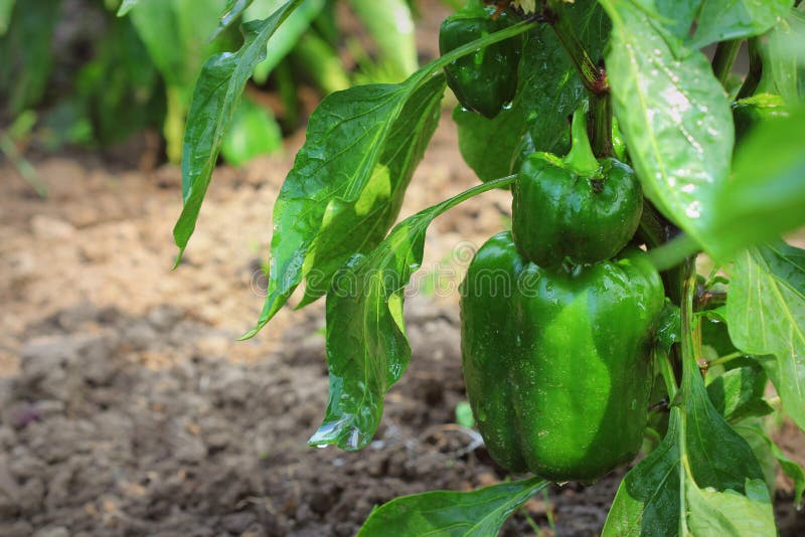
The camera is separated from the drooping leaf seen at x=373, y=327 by 20.3 inches.
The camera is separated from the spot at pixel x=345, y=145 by 20.0 inches.
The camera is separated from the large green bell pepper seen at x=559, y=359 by 21.0 inches.
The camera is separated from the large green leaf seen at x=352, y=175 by 20.0 inches.
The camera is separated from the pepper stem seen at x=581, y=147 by 19.3 inches.
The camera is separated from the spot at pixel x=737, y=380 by 22.1 inches.
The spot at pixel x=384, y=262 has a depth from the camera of 20.4 inches.
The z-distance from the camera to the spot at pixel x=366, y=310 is 20.3 inches.
